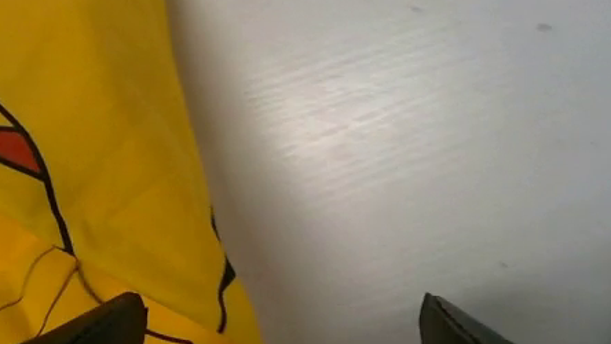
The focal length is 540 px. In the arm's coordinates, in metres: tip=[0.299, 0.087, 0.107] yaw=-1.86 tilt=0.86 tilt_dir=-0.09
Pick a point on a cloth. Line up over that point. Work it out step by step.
Cloth: pixel (36, 185)
Spot straight below the gripper: (338, 274)
Gap right in the image ≈ -0.088 m
Gap up in the image ≈ 0.035 m
Image right, in the arm's axes = (cos(yaw), sin(yaw)) = (cos(-1.86), sin(-1.86)) = (-0.285, -0.958)
Image up, in the arm's axes = (-sin(yaw), cos(yaw)) = (0.958, -0.285)
Move = gap right × image right + gap up × image up = -0.088 × (-0.285, -0.958) + 0.035 × (0.958, -0.285) = (0.059, 0.074) m
Goal = tip + move = (0.299, 0.087) + (0.059, 0.074) = (0.358, 0.161) m
Length of the move = √(0.059² + 0.074²) = 0.095 m
Lined up before the move (within 0.02 m)? 0.095 ≥ 0.02, so no
